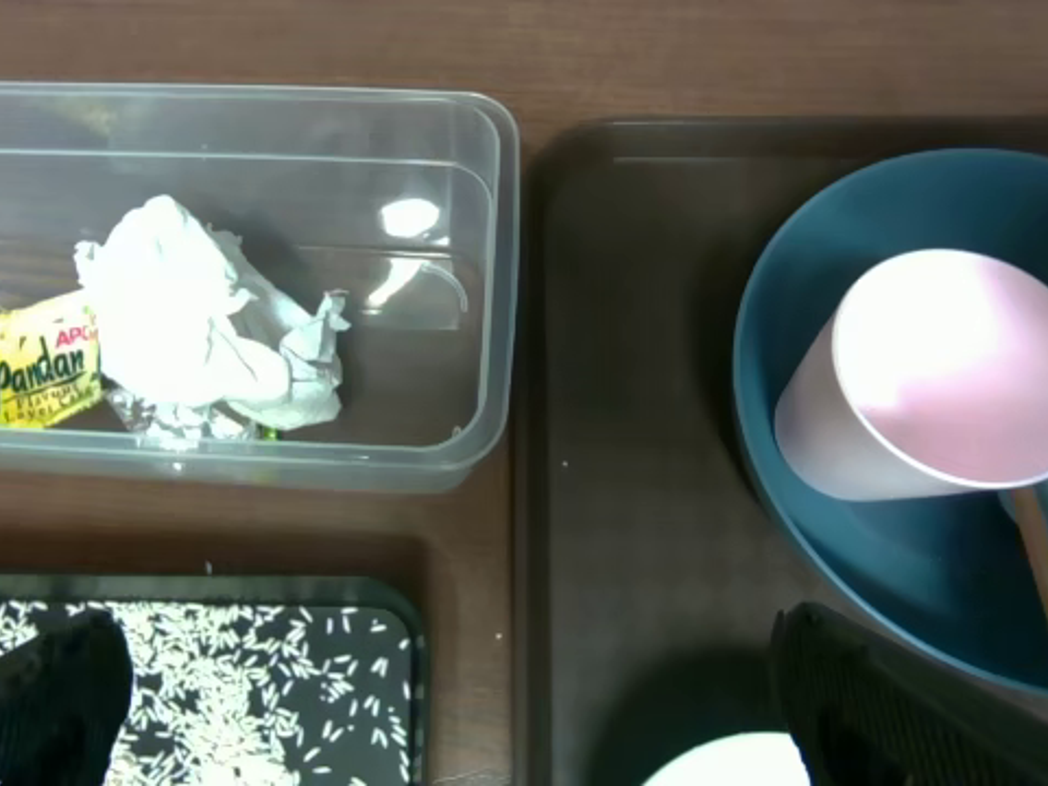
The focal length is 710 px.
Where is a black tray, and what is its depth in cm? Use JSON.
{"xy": [660, 568], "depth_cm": 28.0}
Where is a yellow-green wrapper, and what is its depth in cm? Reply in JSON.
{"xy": [18, 356], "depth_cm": 30.8}
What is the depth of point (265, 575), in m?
0.291
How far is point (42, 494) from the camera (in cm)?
30.8
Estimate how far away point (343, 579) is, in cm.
28.5
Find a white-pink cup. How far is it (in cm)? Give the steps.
Location: (942, 402)
Edges: (927, 252), (947, 494)
Size in pixels = √((947 - 927)² + (494 - 252)²) = 243 px
Physical size ≈ 7.6 cm
Depth = focal length · physical size / size in pixels = 710 · 7.6 / 243 = 22.2 cm
